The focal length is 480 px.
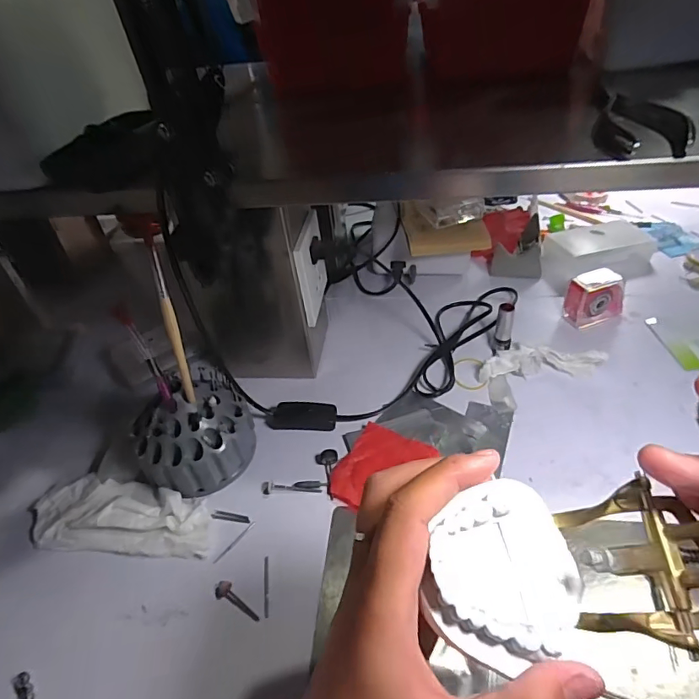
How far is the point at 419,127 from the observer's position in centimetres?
50.3

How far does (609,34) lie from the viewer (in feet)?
1.383

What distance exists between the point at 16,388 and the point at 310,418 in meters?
0.337

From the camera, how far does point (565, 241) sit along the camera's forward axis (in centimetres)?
62.1

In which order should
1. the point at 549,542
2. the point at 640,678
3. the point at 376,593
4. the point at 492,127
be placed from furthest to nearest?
the point at 492,127
the point at 640,678
the point at 549,542
the point at 376,593

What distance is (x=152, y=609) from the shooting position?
34.7 centimetres

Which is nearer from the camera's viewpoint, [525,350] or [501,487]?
[501,487]

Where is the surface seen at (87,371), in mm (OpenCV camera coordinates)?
(-306, 26, 555)

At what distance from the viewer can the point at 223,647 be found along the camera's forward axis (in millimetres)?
322

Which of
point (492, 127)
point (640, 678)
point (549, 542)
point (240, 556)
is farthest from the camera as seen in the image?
point (492, 127)

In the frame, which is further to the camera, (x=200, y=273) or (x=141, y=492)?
(x=141, y=492)

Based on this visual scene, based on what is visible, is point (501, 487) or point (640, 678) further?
point (640, 678)

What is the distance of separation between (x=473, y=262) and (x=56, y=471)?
1.761 ft

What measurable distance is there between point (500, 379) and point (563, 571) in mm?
279

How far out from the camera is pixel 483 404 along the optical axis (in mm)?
462

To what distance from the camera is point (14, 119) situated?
1.033 feet

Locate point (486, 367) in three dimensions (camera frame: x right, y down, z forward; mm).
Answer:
(137, 18, 475)

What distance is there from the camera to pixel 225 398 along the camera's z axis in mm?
426

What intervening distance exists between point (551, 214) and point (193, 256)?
0.593m

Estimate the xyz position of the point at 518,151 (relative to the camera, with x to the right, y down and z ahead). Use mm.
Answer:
(175, -205, 493)

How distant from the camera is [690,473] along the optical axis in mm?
186

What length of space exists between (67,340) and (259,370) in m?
0.251

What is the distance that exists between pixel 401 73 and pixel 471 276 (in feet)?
0.857
